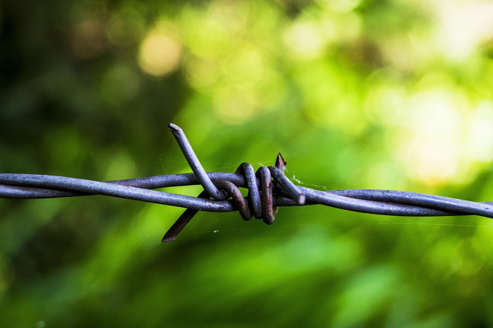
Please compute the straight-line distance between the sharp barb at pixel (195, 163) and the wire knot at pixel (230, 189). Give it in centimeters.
0.9 cm
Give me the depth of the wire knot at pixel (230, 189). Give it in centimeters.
9.1 cm
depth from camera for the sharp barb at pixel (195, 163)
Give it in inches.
3.4 in
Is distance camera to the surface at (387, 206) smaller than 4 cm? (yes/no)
no
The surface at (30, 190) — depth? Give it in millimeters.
92 mm
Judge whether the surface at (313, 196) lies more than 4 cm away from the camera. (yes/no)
yes
